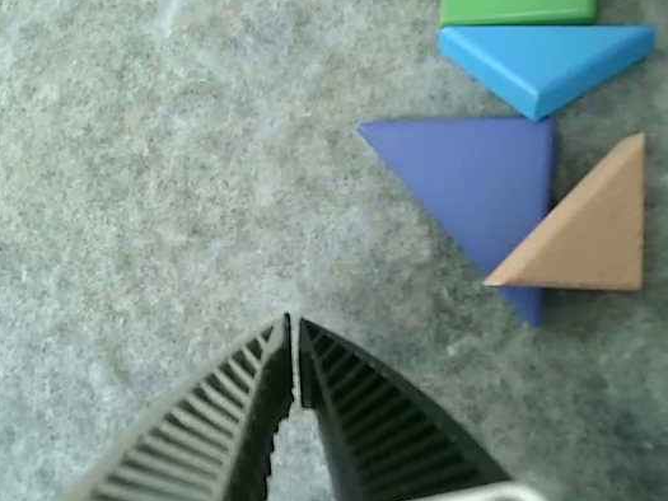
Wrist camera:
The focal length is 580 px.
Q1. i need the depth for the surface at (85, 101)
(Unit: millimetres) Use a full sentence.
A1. From the viewpoint of this photo, the surface at (85, 101) is 159 millimetres away.

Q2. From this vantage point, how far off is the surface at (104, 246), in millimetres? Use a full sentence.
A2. The surface at (104, 246) appears at a camera distance of 154 millimetres.

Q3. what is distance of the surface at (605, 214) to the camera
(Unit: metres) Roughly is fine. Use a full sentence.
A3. The distance from the camera to the surface at (605, 214) is 0.12 metres.

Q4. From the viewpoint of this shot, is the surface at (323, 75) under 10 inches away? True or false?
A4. True

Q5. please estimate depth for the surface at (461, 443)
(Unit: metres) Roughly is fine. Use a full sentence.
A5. Looking through the camera, the surface at (461, 443) is about 0.09 metres away.

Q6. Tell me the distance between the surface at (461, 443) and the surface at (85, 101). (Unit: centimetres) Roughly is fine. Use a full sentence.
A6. The Euclidean distance from the surface at (461, 443) to the surface at (85, 101) measures 13 centimetres.

